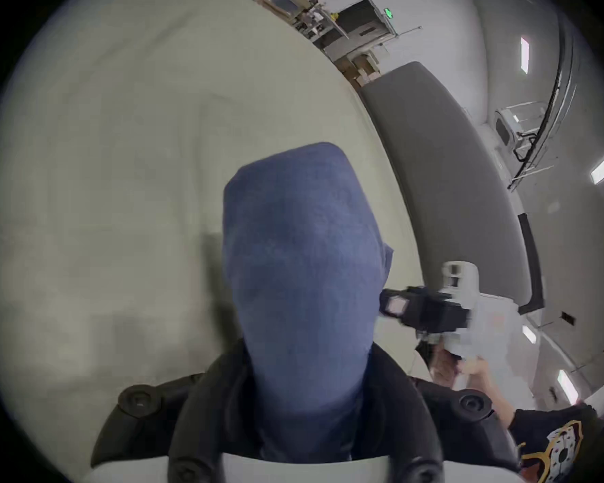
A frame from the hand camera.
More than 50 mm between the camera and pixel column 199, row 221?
Yes.
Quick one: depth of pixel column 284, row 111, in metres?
About 0.257 m from the camera.
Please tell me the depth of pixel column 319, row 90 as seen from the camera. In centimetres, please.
Maybe 41.8 cm.
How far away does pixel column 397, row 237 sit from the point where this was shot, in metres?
That's 0.537 m.
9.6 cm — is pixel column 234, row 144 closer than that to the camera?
No.
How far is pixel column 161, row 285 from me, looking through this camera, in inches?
Its depth is about 3.9 in.
